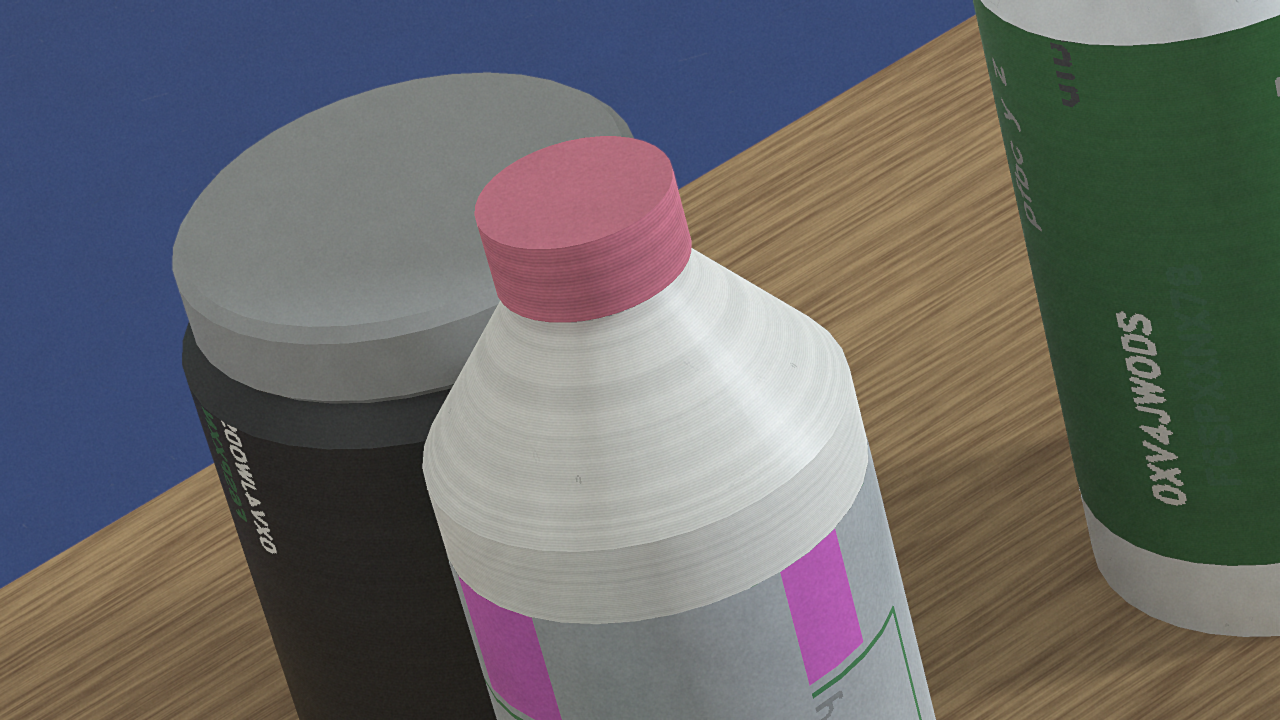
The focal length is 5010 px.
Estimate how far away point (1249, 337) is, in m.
0.801
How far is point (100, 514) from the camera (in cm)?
278.4
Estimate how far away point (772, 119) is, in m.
2.975
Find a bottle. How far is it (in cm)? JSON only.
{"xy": [659, 473], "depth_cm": 73.2}
